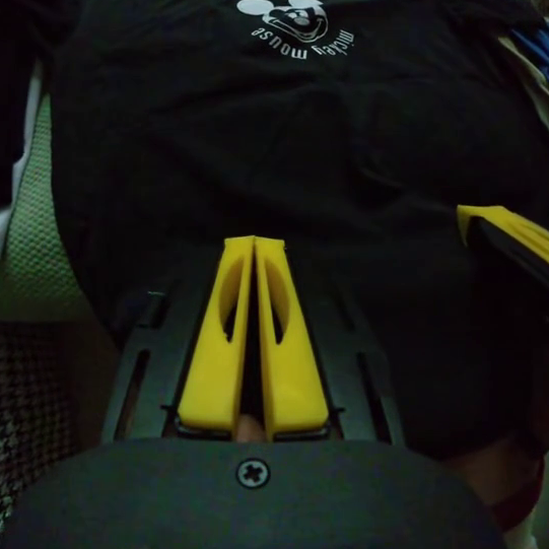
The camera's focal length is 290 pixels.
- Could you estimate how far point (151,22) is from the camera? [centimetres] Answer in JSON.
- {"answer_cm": 24.2}
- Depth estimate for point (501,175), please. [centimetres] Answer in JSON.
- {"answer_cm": 24.4}
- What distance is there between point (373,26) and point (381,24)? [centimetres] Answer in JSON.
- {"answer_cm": 1.5}
